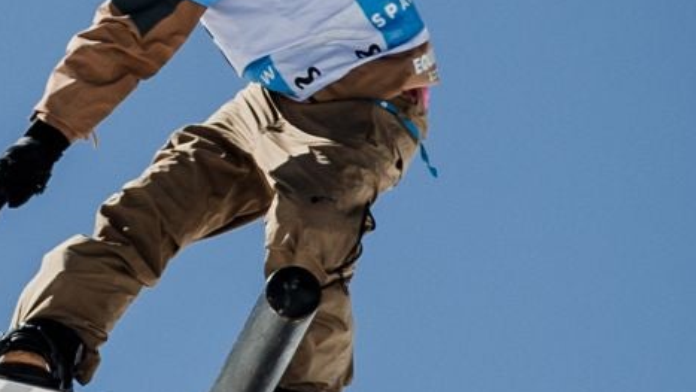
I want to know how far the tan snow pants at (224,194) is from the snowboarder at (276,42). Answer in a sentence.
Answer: The actual distance between the tan snow pants at (224,194) and the snowboarder at (276,42) is close to 46cm.
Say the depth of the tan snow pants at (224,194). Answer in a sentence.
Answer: From the lens, the tan snow pants at (224,194) is about 471cm away.
